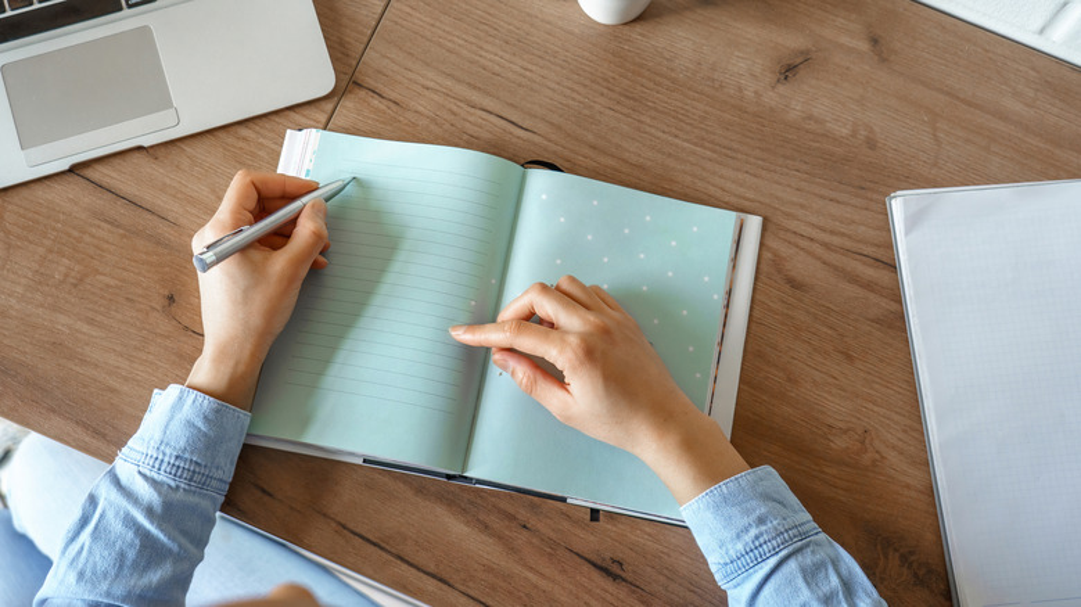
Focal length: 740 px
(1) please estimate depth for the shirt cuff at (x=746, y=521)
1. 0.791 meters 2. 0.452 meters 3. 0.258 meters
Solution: 2.
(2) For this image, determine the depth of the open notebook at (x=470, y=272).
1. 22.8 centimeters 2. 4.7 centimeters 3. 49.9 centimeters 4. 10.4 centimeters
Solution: 3.
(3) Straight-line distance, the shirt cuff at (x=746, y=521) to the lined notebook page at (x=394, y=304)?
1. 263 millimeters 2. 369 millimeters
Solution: 1.
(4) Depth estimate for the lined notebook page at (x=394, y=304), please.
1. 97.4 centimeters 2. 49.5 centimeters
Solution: 2.
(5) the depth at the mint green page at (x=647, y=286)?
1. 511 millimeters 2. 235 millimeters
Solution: 1.
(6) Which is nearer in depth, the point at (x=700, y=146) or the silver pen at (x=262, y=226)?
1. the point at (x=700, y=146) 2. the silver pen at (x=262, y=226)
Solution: 2.
